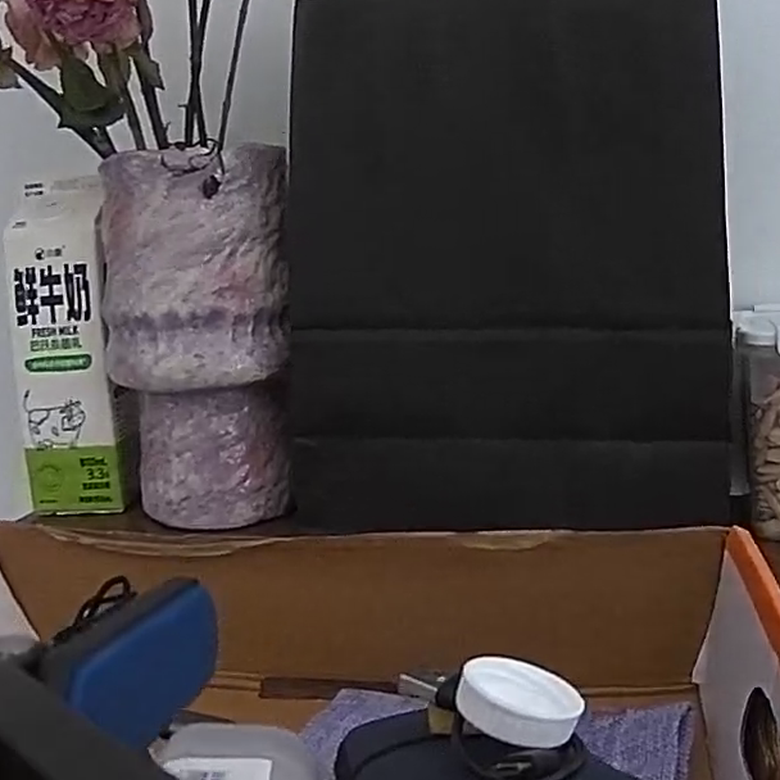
If a marble started at the white lid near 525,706 and rolled straight toward the left edge of the photo, would it cross the photo's centre line? Format: JSON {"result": "yes"}
If this photo were placed immediately to the left of another photo, would the milk carton near 76,417 be closer to the join than to this photo's outer edge? Format: JSON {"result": "no"}
The white lid should sit in the middle of the final image. Trimming is not allowed, only adding canvas: which side, right or left? Format: JSON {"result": "right"}
